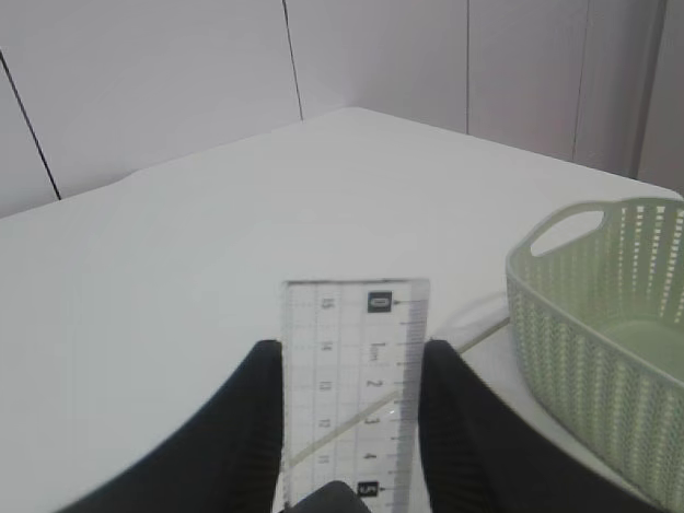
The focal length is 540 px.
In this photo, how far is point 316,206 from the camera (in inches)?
23.49

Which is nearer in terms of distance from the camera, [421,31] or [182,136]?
[182,136]

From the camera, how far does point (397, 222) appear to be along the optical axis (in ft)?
1.783

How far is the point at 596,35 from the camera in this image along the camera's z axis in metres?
1.205

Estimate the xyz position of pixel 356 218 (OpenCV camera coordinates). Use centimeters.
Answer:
(1.5, -4.0, 56.3)

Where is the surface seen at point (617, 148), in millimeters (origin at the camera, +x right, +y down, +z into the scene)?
(741, -292, 1452)

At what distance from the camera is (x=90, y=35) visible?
663 millimetres

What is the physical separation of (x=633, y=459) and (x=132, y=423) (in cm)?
28.6

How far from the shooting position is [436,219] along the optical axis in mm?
541

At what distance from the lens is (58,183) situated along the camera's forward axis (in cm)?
71.2

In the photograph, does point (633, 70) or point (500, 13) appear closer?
point (500, 13)

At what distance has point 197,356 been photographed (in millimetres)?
400

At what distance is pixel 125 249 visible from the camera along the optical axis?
558 millimetres

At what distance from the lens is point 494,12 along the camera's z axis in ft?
3.305

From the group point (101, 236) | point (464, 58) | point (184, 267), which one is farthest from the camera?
point (464, 58)

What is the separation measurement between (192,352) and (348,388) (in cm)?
30.4

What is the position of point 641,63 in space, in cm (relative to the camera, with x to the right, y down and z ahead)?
(75.4, -48.5, 135.1)

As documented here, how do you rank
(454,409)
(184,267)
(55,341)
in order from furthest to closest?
1. (184,267)
2. (55,341)
3. (454,409)

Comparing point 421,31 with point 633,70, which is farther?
point 633,70

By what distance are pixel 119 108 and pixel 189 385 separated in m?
0.484

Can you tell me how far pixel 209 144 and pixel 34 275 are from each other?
34.4 cm

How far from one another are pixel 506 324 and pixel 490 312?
0.016 metres

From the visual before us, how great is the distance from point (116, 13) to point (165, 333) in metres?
0.459
